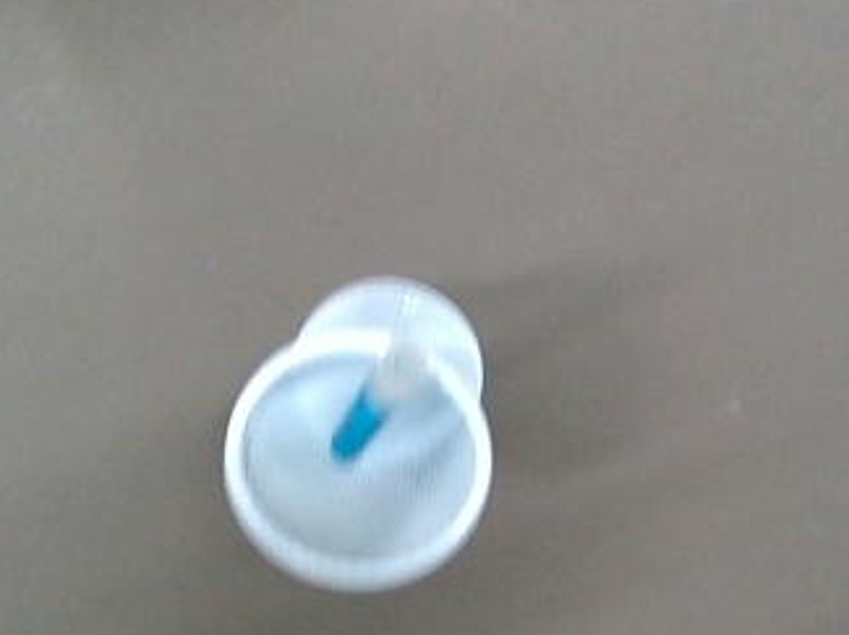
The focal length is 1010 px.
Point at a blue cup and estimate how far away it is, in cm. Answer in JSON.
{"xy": [299, 497], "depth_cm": 39.2}
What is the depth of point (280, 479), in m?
0.39
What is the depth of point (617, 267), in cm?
43.4
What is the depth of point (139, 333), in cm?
42.9
